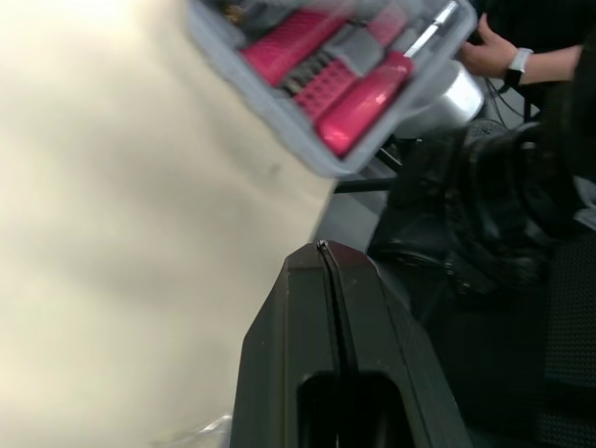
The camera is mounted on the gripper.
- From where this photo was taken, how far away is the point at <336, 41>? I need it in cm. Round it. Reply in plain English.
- The point at <336, 41> has a depth from the camera of 21 centimeters.
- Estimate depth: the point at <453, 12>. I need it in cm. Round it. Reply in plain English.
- The distance from the camera to the point at <453, 12> is 25 centimeters.
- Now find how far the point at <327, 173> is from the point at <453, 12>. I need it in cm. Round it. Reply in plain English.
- A straight line from the point at <453, 12> to the point at <327, 173> would be 15 centimeters long.
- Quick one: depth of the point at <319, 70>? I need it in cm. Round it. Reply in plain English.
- From the viewpoint of this photo, the point at <319, 70> is 21 centimeters away.
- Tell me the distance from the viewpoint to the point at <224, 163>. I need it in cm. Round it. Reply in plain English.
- From the viewpoint of this photo, the point at <224, 163> is 19 centimeters away.
